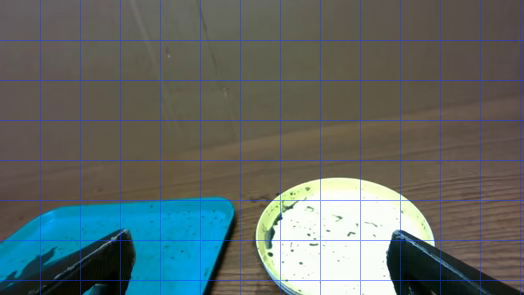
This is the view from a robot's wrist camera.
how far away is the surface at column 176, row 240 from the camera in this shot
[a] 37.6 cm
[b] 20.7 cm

[a] 37.6 cm

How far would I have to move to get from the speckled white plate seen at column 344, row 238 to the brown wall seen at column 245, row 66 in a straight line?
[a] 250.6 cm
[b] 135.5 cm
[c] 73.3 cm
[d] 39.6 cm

[d] 39.6 cm

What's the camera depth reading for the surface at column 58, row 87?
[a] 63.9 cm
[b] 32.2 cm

[a] 63.9 cm

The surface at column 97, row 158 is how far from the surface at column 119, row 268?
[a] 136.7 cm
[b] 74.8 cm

[b] 74.8 cm

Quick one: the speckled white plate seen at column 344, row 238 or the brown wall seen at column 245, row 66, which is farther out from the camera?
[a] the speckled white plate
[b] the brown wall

[b] the brown wall

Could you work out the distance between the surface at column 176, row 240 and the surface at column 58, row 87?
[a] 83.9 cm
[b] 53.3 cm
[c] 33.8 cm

[b] 53.3 cm

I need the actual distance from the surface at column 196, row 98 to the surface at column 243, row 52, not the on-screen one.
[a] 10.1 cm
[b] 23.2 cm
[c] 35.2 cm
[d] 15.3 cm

[d] 15.3 cm

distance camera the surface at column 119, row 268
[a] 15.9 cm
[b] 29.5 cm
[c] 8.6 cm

[c] 8.6 cm

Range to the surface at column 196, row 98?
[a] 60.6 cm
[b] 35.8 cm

[a] 60.6 cm

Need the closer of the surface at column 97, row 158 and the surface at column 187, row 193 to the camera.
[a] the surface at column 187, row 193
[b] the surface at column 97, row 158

[a] the surface at column 187, row 193

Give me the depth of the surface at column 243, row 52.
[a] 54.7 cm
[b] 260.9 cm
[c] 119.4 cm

[a] 54.7 cm

